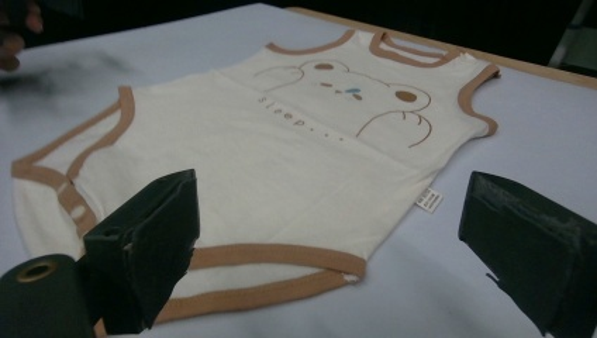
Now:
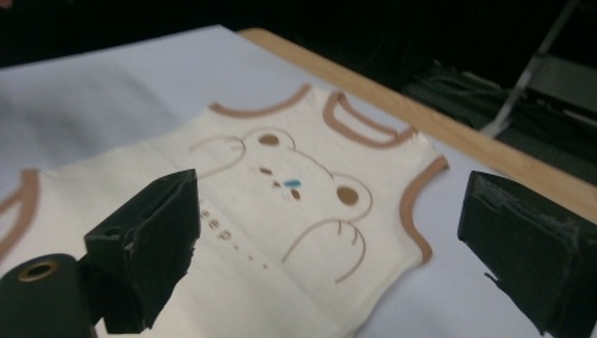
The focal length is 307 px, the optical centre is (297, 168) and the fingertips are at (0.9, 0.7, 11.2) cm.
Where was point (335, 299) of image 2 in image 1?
[411, 156]
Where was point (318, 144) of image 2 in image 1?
[370, 67]
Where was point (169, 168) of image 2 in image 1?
[238, 87]
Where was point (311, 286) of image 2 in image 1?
[387, 149]
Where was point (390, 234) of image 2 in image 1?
[453, 117]
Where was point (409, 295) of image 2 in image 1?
[480, 152]
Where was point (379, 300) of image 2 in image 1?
[453, 154]
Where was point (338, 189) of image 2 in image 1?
[396, 93]
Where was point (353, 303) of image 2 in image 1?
[429, 158]
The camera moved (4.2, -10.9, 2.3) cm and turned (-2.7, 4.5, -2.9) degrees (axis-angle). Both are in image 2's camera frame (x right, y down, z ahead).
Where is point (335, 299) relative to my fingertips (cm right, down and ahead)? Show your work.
In image 1: (411, 156)
Lens distortion: small
With the camera's turn undone = (411, 156) rotated by (2.7, -4.5, 2.9) degrees = (385, 147)
Parallax in y = 147 − 299 = -152 px
Pixels from centre = 147 − 168 = -21 px
Depth = (focal length × move down − pixels from centre × move ahead) / parallax = (307 × (-10.9) − (-21) × 2.3) / (-152) = (-3346.3 − (-48.3)) / (-152) = -3298 / (-152) = 21.7 cm
Right of the camera = (x − centre x) × depth / focal length = (335 − 297) × 21.7 / 307 = 2.7 cm
Down from the camera = (y − centre y) × depth / focal length = (299 − 168) × 21.7 / 307 = 9.3 cm
From the fingertips = (right, down, depth) − fingertips = (2.7, 9.3, 21.7) − (0.9, 0.7, 11.2) = (1.8, 8.6, 10.5) cm
Would closing now pinch that exact spot? no
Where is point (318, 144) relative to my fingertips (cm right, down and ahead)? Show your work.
In image 1: (370, 67)
Lens distortion: small
With the camera's turn undone = (370, 67) rotated by (2.7, -4.5, 2.9) degrees = (351, 56)
Parallax in y = 56 − 144 = -88 px
Pixels from centre = 56 − 168 = -112 px
Depth = (focal length × move down − pixels from centre × move ahead) / parallax = (307 × (-10.9) − (-112) × 2.3) / (-88) = (-3346.3 − (-257.6)) / (-88) = -3088.7 / (-88) = 35.1 cm
Right of the camera = (x − centre x) × depth / focal length = (318 − 297) × 35.1 / 307 = 2.4 cm
Down from the camera = (y − centre y) × depth / focal length = (144 − 168) × 35.1 / 307 = -2.7 cm
From the fingertips = (right, down, depth) − fingertips = (2.4, -2.7, 35.1) − (0.9, 0.7, 11.2) = (1.5, -3.4, 23.9) cm
Would closing now pinch that exact spot? no
